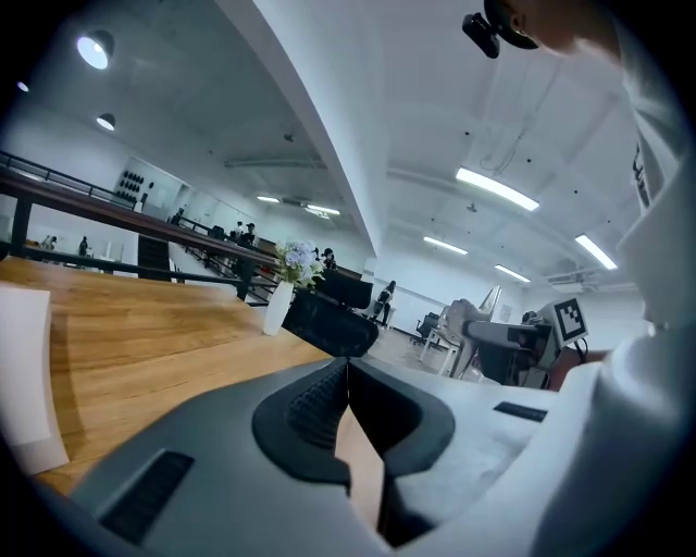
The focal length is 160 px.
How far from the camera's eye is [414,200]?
12.071 ft

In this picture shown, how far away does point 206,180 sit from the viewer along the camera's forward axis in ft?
13.09

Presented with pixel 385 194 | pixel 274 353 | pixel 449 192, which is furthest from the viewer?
pixel 385 194

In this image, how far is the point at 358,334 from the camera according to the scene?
82.6 centimetres

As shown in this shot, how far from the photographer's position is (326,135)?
1180mm

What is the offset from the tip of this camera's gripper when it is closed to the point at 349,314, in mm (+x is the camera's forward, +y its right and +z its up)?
(792, 8, -140)

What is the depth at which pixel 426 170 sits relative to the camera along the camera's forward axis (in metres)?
2.75

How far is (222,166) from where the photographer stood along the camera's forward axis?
14.008 feet

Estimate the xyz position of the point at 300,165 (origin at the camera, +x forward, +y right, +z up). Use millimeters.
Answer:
(3711, -1197, 2979)

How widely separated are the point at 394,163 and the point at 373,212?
113.9 cm

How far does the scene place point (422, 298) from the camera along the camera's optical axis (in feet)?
17.32

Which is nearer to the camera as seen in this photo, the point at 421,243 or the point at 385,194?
the point at 385,194

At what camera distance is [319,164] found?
11.479ft

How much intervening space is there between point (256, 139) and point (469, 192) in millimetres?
4898

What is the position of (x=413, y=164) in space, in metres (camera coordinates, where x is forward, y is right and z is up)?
(2.771, 1.337, 2.310)

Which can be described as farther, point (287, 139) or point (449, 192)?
point (449, 192)

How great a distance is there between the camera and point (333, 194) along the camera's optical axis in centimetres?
470.8

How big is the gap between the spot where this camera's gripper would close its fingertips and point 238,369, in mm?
384

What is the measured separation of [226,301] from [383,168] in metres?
3.43

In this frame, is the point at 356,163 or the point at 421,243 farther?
the point at 421,243

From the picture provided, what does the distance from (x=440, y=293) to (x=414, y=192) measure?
3446 millimetres

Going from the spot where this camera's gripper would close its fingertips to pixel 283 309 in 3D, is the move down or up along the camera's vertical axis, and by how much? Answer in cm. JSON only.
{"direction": "down", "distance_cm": 5.5}

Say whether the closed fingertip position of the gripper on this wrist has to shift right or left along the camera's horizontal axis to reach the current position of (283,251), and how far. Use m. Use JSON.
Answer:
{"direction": "left", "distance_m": 0.213}

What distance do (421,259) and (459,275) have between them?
1447 mm

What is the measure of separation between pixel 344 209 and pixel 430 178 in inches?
118.02

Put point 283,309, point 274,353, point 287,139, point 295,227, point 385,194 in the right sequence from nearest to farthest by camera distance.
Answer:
point 274,353 → point 283,309 → point 287,139 → point 385,194 → point 295,227

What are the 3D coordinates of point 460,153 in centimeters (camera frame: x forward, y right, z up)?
(203.0, 190.1, 211.6)
